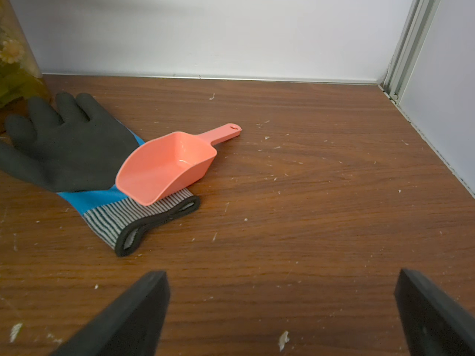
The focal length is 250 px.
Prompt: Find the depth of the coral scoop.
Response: 25.1 centimeters

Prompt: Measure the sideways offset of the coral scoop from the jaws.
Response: Left 10.7 centimeters

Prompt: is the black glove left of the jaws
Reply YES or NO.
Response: YES

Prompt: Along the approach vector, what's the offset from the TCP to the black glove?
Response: 17.2 centimeters

